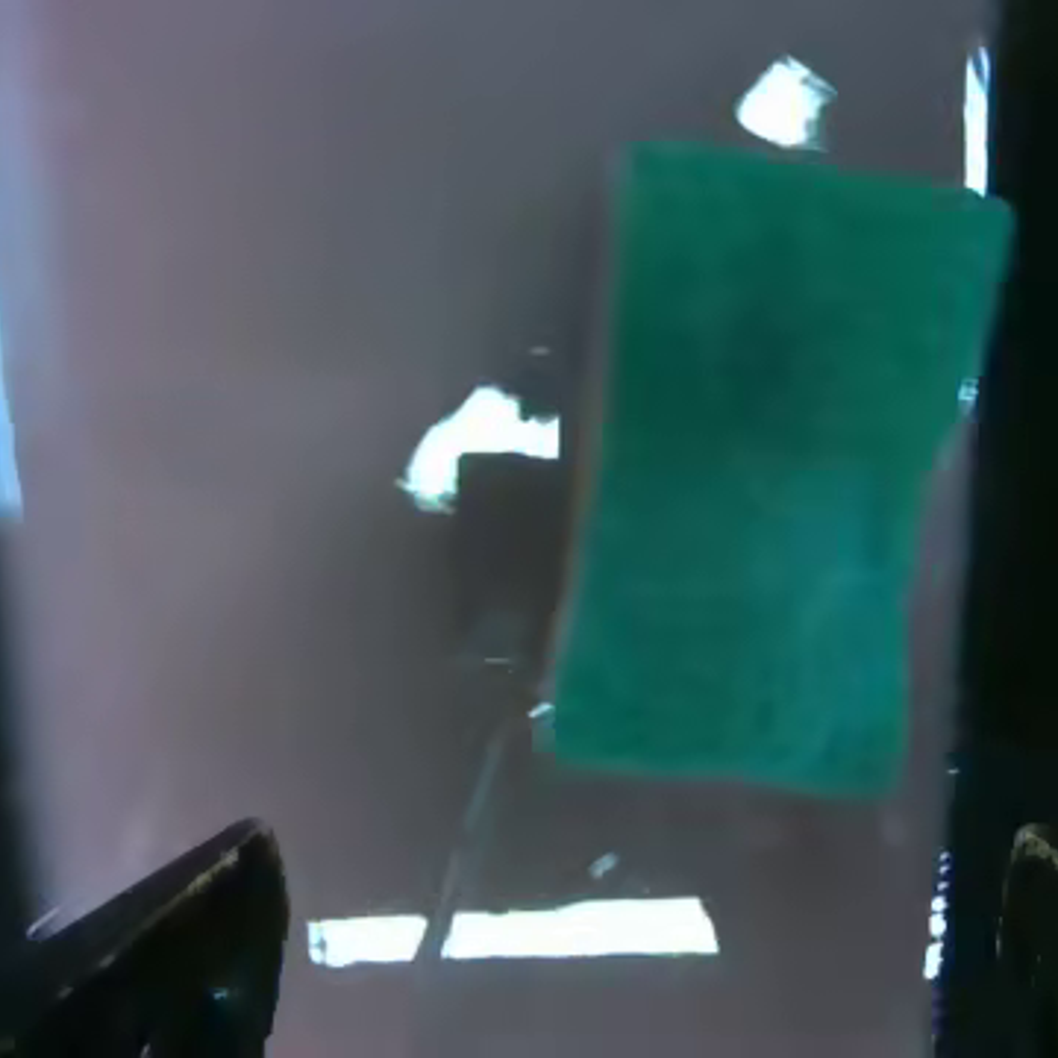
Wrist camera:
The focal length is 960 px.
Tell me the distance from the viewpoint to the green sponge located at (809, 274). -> 13.1 centimeters
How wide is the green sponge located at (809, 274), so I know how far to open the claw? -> 4.6 centimeters
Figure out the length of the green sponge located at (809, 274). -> 8.9 centimeters
